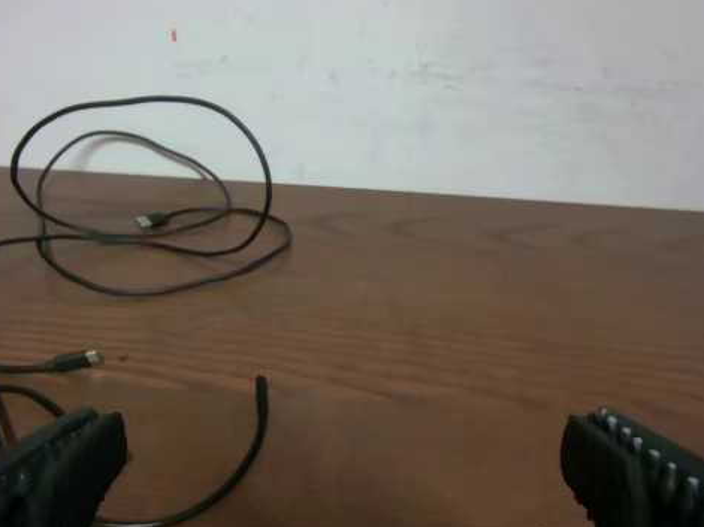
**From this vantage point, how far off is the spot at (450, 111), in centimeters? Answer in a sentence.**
Relative to the camera, the spot at (450, 111) sits at a depth of 56.6 cm.

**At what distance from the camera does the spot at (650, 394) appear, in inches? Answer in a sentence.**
Looking through the camera, the spot at (650, 394) is about 13.4 in away.

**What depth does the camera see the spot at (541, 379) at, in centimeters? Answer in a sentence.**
The depth of the spot at (541, 379) is 34.6 cm.

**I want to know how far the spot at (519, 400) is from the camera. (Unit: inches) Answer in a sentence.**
In this image, the depth of the spot at (519, 400) is roughly 12.9 in.

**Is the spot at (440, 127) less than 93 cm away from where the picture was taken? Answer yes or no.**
Yes.

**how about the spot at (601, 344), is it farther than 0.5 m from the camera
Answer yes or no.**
No.

